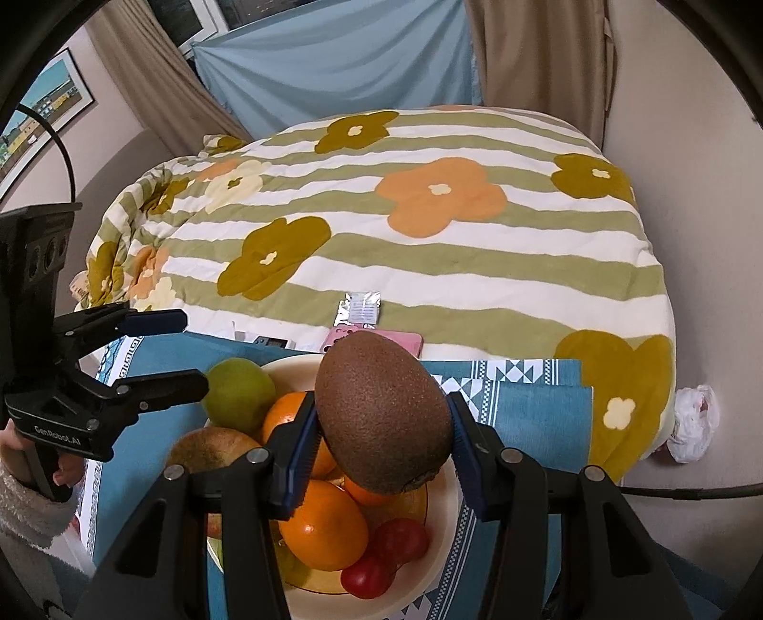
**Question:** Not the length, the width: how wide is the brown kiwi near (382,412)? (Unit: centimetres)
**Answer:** About 5 cm, judging by the image.

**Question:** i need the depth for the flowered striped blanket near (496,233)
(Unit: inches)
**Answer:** Maybe 20 in.

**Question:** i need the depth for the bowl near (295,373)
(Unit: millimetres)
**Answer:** The camera is 211 mm from the bowl near (295,373).

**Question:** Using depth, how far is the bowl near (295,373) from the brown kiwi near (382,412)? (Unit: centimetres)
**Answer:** Looks like 14 cm.

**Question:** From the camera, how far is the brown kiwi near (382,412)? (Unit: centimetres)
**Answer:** Approximately 9 cm.

